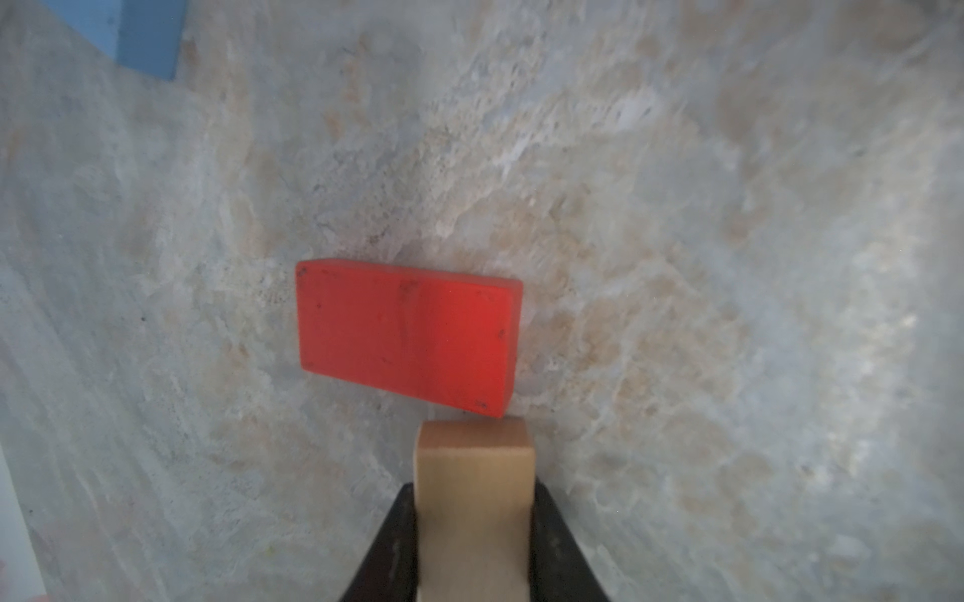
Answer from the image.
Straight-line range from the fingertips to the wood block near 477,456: 0.9 inches.
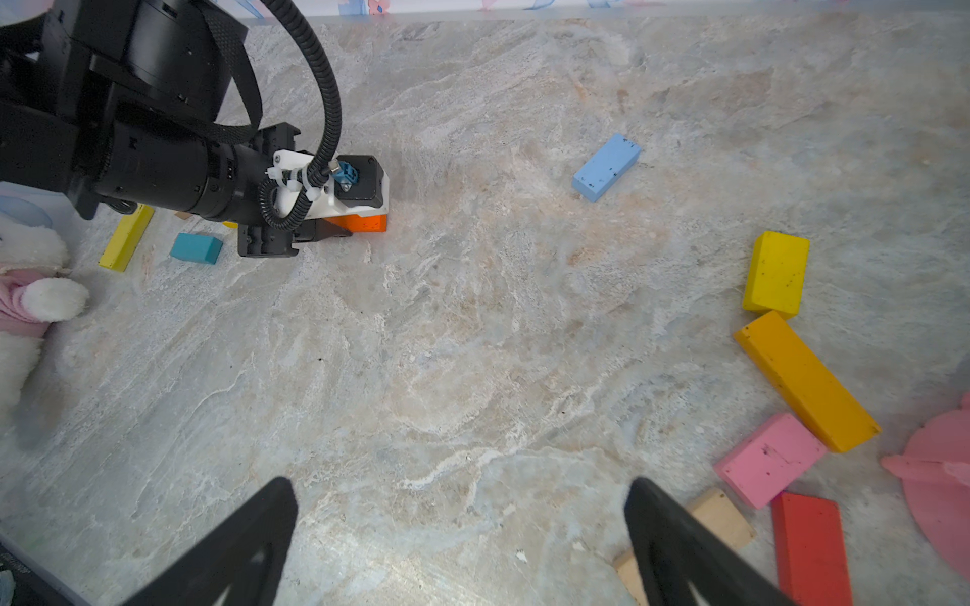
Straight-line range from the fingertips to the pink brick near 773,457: 10.2 inches.
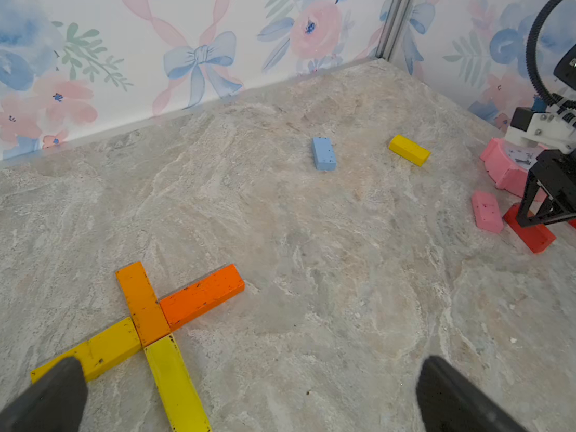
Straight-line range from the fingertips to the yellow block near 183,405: 10.0 inches.
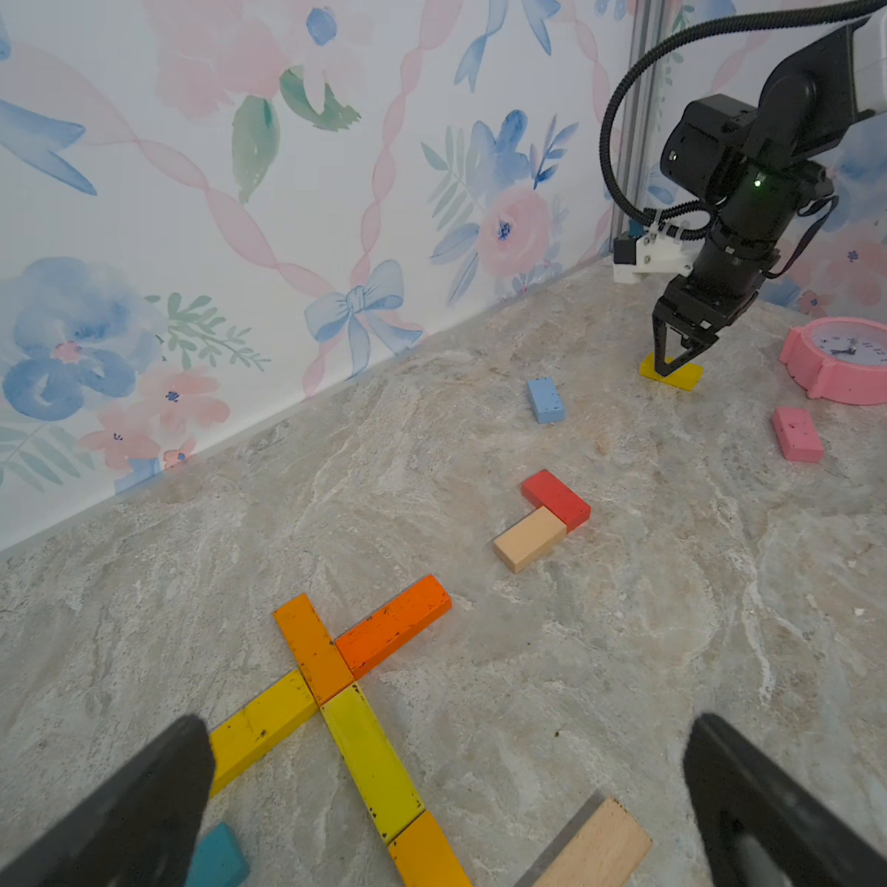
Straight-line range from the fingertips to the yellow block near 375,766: 10.1 inches.
